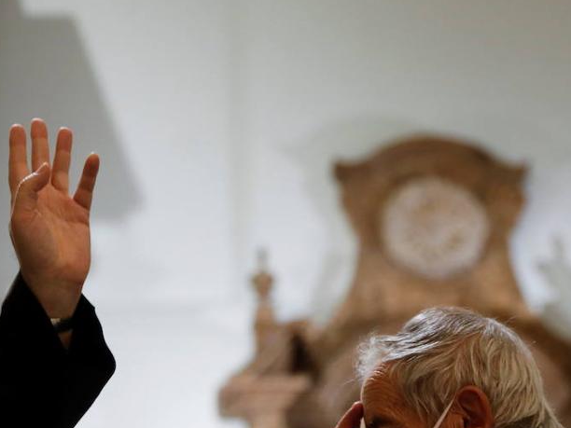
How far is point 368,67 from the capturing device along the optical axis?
26.6 ft

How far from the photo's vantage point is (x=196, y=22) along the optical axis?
8178 mm

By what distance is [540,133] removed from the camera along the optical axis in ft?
26.4

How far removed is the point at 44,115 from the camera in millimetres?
7937

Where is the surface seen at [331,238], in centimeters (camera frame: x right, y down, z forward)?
(29, 15, 770)

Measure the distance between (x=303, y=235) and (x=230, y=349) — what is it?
84cm

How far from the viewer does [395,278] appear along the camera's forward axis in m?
7.57

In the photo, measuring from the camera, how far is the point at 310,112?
7.97m

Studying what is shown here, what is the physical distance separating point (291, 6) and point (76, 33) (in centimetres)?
142

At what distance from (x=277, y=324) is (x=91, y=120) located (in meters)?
1.86

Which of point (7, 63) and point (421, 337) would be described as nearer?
point (421, 337)

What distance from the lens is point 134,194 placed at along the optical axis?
7.78 m

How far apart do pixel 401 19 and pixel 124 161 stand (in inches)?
81.4

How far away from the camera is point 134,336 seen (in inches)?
296

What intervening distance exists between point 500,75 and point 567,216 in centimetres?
103

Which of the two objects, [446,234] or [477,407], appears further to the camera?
[446,234]

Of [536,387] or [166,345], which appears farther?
[166,345]

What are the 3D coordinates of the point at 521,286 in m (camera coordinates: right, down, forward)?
(1.46, 0.45, 7.71)

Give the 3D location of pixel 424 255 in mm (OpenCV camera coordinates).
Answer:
(855, 260, 7686)

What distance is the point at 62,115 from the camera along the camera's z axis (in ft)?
26.0

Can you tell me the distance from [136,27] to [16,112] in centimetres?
97
